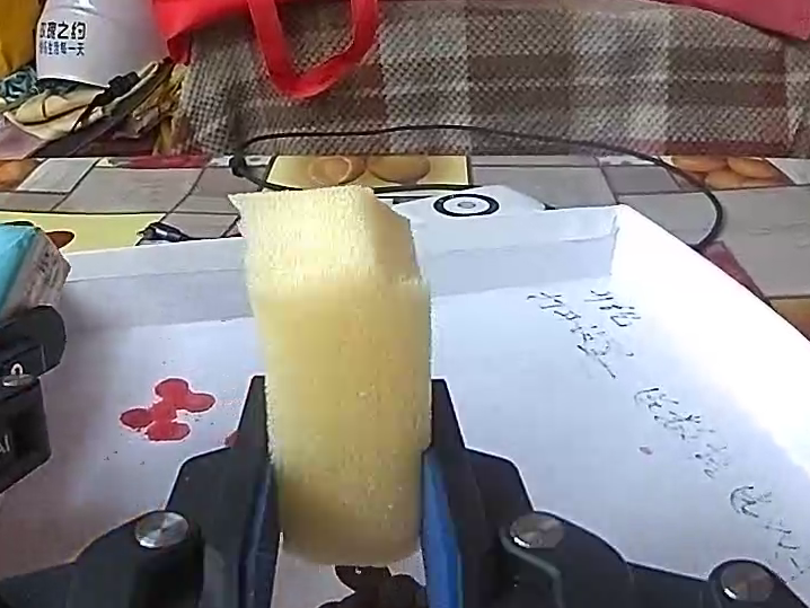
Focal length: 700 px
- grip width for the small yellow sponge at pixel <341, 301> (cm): 2.2
